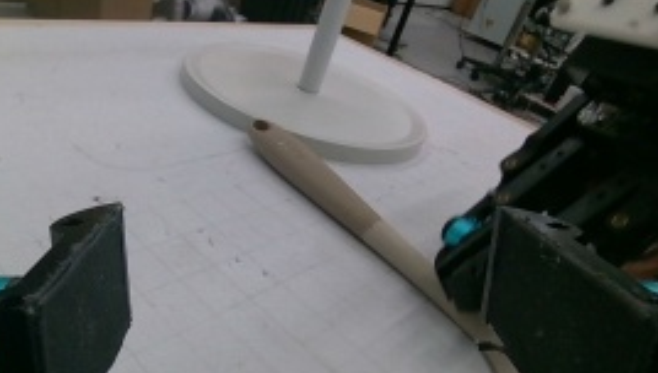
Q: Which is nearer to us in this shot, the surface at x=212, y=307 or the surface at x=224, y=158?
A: surface at x=212, y=307
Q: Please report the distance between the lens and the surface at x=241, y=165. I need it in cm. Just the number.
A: 32.6
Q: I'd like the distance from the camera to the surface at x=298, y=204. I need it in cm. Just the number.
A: 30.7
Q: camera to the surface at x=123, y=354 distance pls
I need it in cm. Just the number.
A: 17.7
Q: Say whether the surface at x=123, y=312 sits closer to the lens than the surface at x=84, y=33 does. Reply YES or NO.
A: YES
